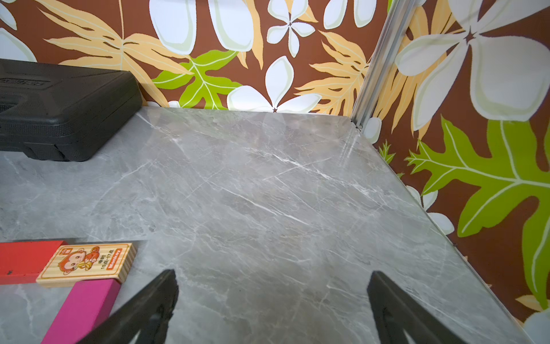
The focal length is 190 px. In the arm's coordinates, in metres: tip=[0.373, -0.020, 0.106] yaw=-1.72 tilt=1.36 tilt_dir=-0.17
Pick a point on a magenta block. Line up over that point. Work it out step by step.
Magenta block: pixel (84, 311)
Spot straight below the gripper: (263, 339)
Error right in the picture: about -0.136 m
Error up in the picture: about 0.008 m
Picture right, in the arm's axes = (cos(yaw), sin(yaw)) = (cos(-1.72), sin(-1.72)) = (-0.149, -0.989)
Picture up, in the arm's axes = (-sin(yaw), cos(yaw)) = (0.989, -0.149)
Move = error right * picture right + error up * picture up = -0.136 * (-0.149, -0.989) + 0.008 * (0.989, -0.149) = (0.028, 0.133) m
Goal = tip + move = (0.373, -0.020) + (0.028, 0.133) = (0.401, 0.113) m
Distance to move = sqrt(0.028^2 + 0.133^2) = 0.136 m
Lined up before the move (within 0.02 m)? 0.136 >= 0.02, so no
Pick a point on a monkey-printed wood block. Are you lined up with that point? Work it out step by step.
Monkey-printed wood block: pixel (77, 263)
Spot straight below the gripper: (263, 339)
Error right in the picture: about -0.165 m
Error up in the picture: about 0.040 m
Picture right, in the arm's axes = (cos(yaw), sin(yaw)) = (cos(-1.72), sin(-1.72)) = (-0.149, -0.989)
Picture up, in the arm's axes = (-sin(yaw), cos(yaw)) = (0.989, -0.149)
Move = error right * picture right + error up * picture up = -0.165 * (-0.149, -0.989) + 0.040 * (0.989, -0.149) = (0.064, 0.157) m
Goal = tip + move = (0.373, -0.020) + (0.064, 0.157) = (0.437, 0.137) m
Distance to move = sqrt(0.064^2 + 0.157^2) = 0.170 m
Lined up (within 0.02 m)? 0.170 >= 0.02, so no
